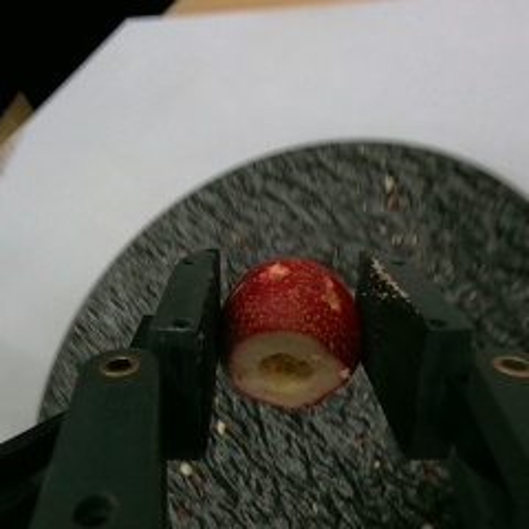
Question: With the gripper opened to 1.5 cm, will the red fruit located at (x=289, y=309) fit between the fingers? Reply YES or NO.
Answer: NO.

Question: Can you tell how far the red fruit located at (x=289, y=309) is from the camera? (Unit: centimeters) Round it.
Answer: ~9 cm.

